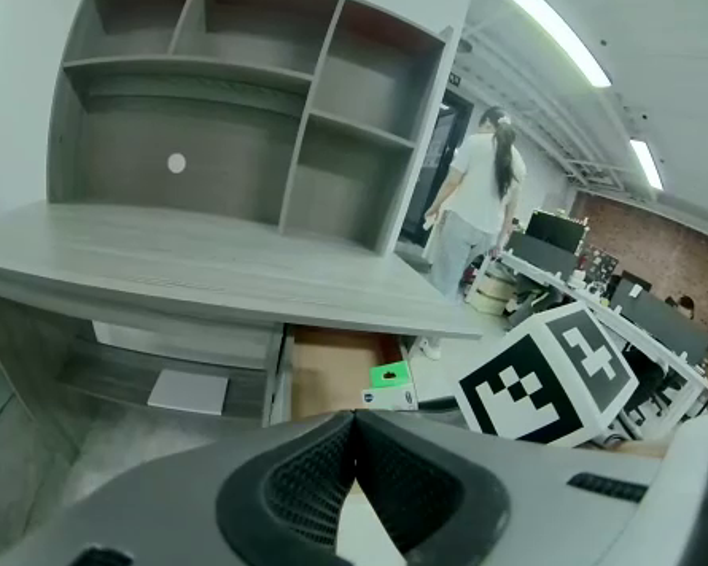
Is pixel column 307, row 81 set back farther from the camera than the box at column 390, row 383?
yes
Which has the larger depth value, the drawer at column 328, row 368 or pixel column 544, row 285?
Pixel column 544, row 285, I'd say.
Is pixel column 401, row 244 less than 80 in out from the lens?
no
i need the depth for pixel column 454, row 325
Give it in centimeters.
Roughly 35 cm.
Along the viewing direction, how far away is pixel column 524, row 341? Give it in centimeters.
I'd say 11 cm.
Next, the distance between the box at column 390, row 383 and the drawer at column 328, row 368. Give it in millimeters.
The distance is about 139 mm.
